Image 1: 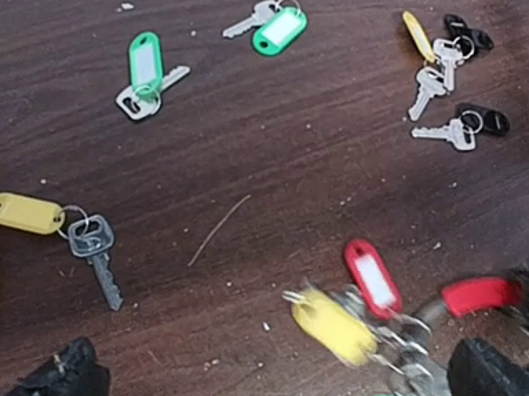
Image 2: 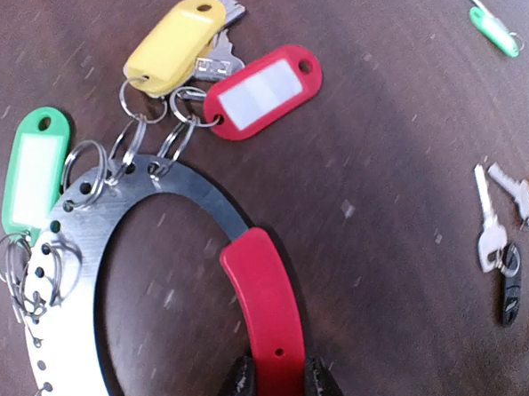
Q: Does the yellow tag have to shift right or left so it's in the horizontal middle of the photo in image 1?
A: Right
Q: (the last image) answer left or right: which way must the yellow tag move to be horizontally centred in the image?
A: Right
